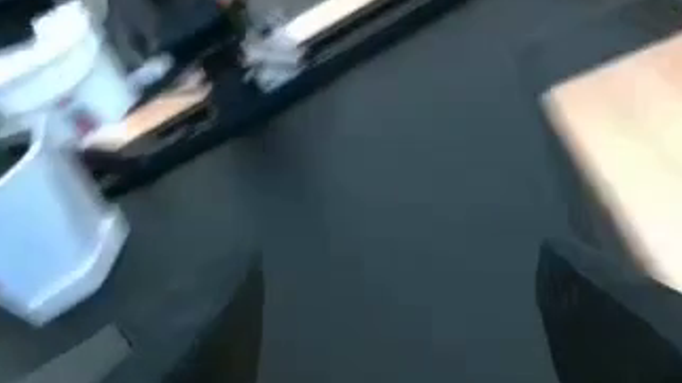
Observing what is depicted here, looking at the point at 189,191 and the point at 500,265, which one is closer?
the point at 500,265

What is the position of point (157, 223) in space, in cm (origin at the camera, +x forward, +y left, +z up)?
(67.9, 18.2, -3.1)

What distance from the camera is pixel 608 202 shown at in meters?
0.272

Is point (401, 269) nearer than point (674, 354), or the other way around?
point (674, 354)

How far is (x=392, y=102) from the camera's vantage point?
2.144 feet

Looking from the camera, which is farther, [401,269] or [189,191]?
[189,191]

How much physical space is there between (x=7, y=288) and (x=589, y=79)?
0.528m

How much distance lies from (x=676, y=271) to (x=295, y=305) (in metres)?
0.321

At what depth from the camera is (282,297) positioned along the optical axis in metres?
0.527

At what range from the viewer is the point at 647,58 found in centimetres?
31.9

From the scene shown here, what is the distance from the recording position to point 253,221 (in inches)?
24.20

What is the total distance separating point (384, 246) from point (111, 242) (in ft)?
0.950

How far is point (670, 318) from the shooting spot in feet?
0.251

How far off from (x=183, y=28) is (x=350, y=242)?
294 millimetres

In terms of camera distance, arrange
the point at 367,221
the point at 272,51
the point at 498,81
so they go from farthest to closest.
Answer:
the point at 272,51 → the point at 498,81 → the point at 367,221

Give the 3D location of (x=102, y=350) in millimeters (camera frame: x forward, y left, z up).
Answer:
(69, 24, -16)

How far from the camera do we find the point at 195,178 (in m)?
0.710

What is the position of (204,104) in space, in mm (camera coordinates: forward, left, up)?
(771, 155, 99)

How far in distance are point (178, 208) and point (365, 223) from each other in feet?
0.742

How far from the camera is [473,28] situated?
2.260ft

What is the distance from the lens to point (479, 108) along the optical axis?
1.939ft

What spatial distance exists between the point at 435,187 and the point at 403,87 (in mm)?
156

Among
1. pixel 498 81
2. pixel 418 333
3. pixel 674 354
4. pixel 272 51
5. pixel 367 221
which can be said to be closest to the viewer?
pixel 674 354
